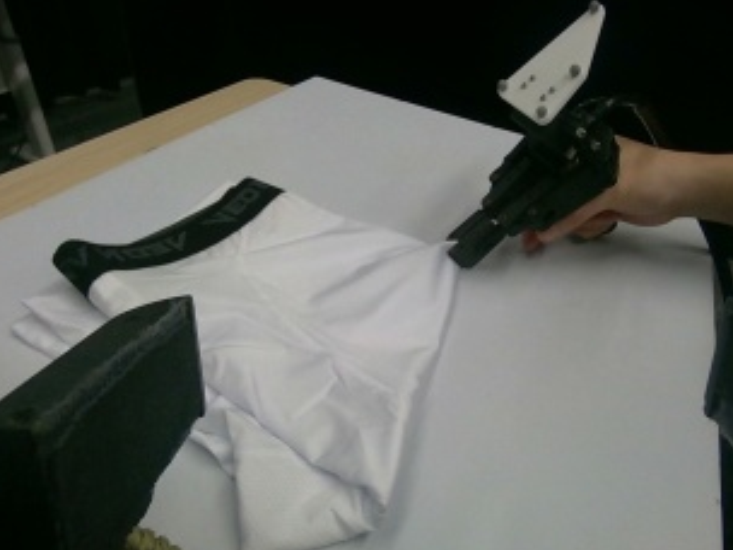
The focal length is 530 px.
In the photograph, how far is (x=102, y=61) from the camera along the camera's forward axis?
2201mm

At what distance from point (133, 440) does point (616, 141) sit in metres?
0.363

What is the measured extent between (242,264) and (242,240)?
3.0 centimetres

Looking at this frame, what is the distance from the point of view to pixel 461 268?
15.42 inches

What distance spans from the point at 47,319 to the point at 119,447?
1.013 feet

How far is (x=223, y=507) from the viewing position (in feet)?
0.809

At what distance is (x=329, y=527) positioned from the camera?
23.8 centimetres

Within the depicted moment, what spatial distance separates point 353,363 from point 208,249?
0.145 metres

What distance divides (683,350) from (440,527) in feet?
0.716

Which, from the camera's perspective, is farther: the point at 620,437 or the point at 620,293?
the point at 620,293

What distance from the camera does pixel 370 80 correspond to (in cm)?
124.1

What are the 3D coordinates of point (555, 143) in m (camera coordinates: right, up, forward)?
(0.127, 0.088, 0.342)

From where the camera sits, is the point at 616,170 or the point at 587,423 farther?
the point at 616,170

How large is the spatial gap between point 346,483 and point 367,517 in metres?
0.018

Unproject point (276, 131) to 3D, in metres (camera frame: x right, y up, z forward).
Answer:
(-0.094, 0.151, 0.563)

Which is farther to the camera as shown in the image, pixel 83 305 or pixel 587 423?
pixel 83 305

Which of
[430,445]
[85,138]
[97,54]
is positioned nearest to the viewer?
[430,445]

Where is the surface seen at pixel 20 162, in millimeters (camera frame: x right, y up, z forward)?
(-1102, 359, 1759)

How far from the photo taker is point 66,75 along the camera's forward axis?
2.118 meters

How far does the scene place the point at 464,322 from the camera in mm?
353

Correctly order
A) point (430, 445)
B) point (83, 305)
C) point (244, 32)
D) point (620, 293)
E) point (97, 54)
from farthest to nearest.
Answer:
1. point (97, 54)
2. point (244, 32)
3. point (620, 293)
4. point (83, 305)
5. point (430, 445)

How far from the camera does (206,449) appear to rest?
26.8 cm

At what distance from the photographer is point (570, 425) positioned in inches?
11.44
